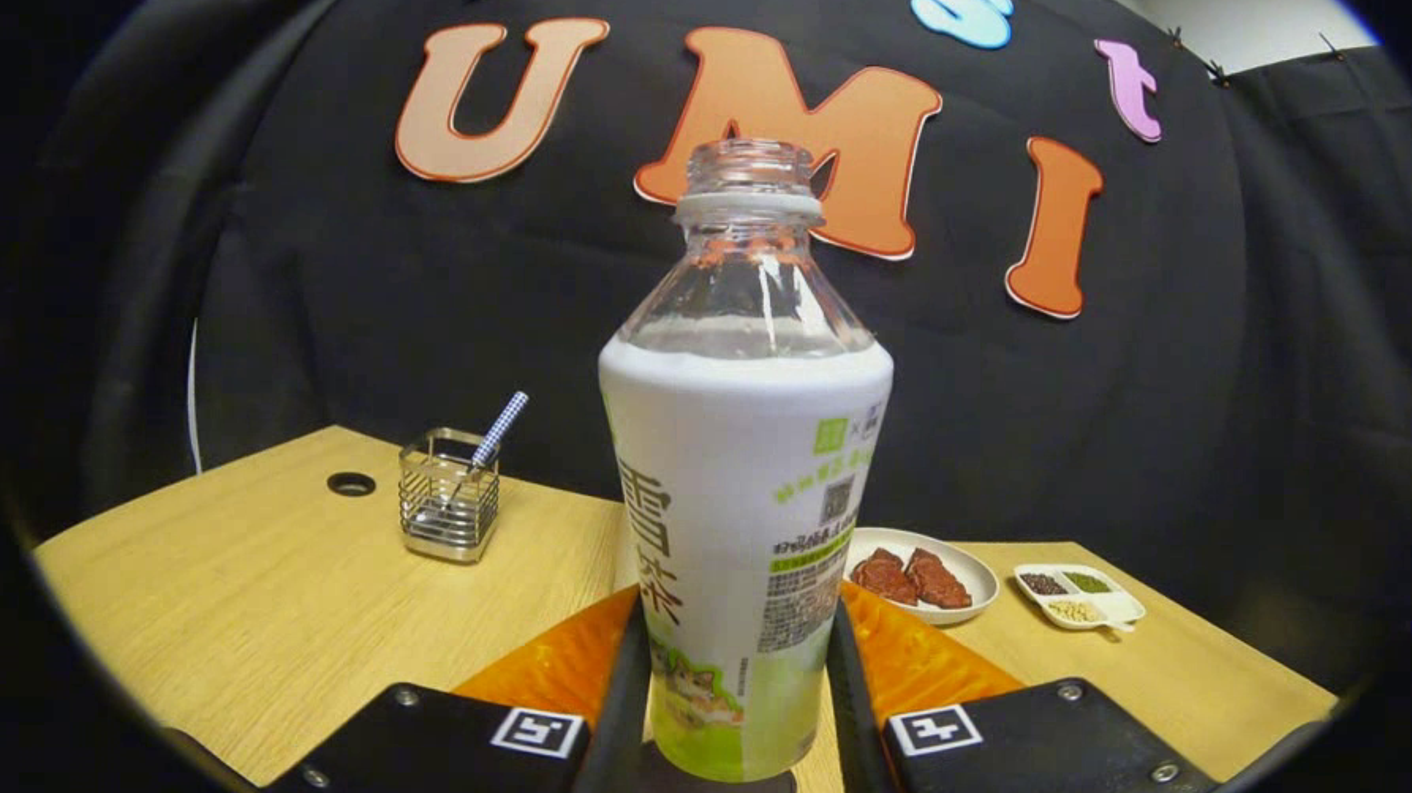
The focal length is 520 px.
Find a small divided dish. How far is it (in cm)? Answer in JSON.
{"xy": [1117, 610], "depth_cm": 38.7}
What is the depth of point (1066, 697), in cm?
6.3
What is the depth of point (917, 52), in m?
0.581
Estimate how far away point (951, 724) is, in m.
0.064
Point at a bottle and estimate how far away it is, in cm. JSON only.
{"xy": [745, 365], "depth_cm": 8.0}
